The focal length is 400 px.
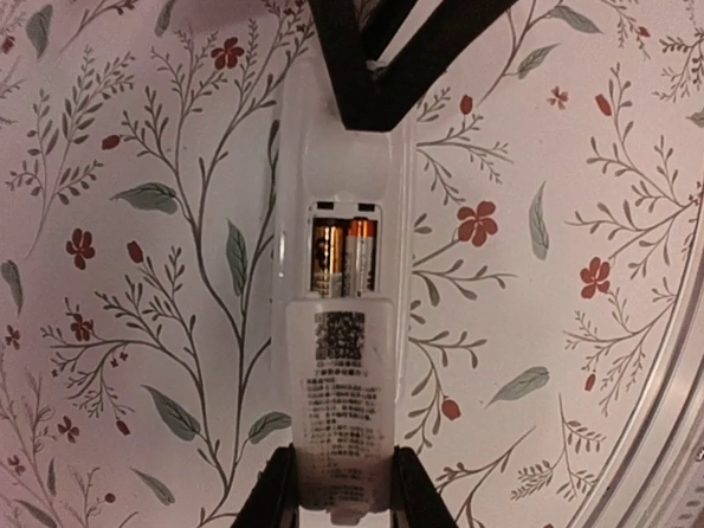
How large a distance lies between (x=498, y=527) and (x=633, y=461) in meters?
0.084

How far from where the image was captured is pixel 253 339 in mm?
155

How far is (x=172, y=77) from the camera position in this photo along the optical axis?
0.145m

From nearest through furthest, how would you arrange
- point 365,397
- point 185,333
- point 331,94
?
point 365,397
point 331,94
point 185,333

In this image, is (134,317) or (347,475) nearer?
(347,475)

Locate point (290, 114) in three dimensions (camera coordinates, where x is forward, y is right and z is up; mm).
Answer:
(144, -23, 57)

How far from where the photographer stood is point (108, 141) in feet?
0.480

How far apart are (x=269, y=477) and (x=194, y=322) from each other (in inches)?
3.64

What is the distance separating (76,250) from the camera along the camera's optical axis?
150mm

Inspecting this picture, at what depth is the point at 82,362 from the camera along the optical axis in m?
0.154

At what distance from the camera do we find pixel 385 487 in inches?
3.48

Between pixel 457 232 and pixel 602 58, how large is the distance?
0.116 metres

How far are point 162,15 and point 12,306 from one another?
6.17 inches

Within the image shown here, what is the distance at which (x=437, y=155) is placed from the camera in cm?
15.2

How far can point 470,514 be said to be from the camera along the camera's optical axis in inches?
6.51

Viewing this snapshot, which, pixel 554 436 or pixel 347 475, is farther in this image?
pixel 554 436

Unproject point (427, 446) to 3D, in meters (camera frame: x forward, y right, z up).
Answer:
(0.161, 0.033, -0.079)

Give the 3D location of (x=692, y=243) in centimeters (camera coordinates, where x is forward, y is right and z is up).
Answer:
(15.9, 17.8, 1.0)

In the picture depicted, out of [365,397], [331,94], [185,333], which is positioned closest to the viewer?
[365,397]

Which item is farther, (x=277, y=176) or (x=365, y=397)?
(x=277, y=176)

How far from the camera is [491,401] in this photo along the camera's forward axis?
16.1 centimetres

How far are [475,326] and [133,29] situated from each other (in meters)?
0.198

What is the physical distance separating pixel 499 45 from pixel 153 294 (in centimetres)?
18.0
